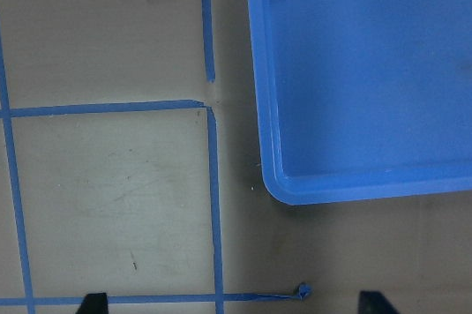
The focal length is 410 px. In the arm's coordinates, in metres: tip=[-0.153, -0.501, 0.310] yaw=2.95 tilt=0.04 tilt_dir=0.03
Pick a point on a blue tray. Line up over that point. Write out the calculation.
Blue tray: pixel (366, 26)
Spot straight below the gripper: (227, 165)
Offset right in the image ~ 0.151 m
Offset up in the image ~ 0.152 m
Image right, in the arm's axes = (cos(yaw), sin(yaw)) = (cos(2.95), sin(2.95)) = (-0.982, 0.190)
Image up, in the arm's axes = (-sin(yaw), cos(yaw)) = (-0.190, -0.982)
Move = offset right * image right + offset up * image up = 0.151 * (-0.982, 0.190) + 0.152 * (-0.190, -0.982) = (-0.177, -0.121) m
Goal = tip + move = (-0.153, -0.501) + (-0.177, -0.121) = (-0.330, -0.622) m
Distance to move = sqrt((-0.177)**2 + (-0.121)**2) = 0.214 m
Lined up to begin with (within 0.02 m)? 0.214 >= 0.02, so no
